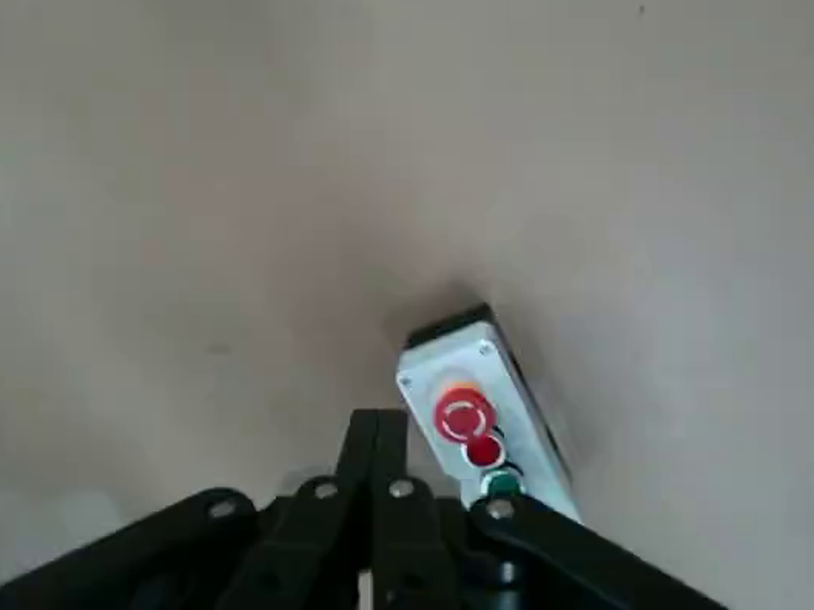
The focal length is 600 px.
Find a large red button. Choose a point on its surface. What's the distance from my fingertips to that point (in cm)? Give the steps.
Where the fingertips would meet: pixel (382, 442), depth ≈ 15.6 cm
Large red button: pixel (464, 416), depth ≈ 38.5 cm
Forward = object depth − fingertip depth = 38.5 − 15.6 = 22.9 cm
Right of the fingertips ≈ 4.1 cm
Down from the fingertips ≈ 5.7 cm
Distance = √(forward² + right² + down²) = √(22.9² + 4.1² + 5.7²) = 24.0 cm
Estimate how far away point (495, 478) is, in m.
0.403
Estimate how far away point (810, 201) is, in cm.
40.6
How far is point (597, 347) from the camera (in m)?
0.451
